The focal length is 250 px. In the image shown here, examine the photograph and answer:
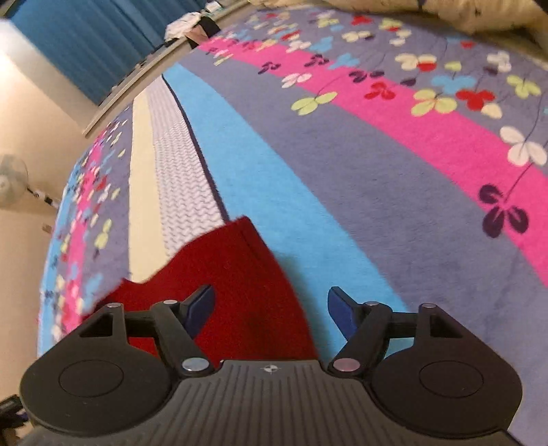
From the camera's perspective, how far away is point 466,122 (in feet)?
0.77

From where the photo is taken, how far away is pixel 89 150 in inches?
43.24

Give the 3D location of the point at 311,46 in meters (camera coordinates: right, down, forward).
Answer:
(0.099, -0.451, 0.512)

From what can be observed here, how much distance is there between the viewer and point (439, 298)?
0.581ft

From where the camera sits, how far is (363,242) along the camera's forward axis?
234 millimetres

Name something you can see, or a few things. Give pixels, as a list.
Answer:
- fan [10,178]

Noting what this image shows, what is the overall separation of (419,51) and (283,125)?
323 millimetres

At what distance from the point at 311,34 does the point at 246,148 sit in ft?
1.53

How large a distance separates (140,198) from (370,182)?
0.45 meters

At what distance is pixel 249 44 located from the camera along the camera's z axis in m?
0.71

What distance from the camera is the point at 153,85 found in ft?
3.40

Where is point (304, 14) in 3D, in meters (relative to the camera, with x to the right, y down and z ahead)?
(0.121, -0.782, 0.684)

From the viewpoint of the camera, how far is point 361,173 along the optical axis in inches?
10.78

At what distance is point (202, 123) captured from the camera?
0.52 meters

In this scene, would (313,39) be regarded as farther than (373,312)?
Yes

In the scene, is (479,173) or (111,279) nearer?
(479,173)

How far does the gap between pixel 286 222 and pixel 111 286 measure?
34.9cm

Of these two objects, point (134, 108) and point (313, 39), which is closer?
point (313, 39)
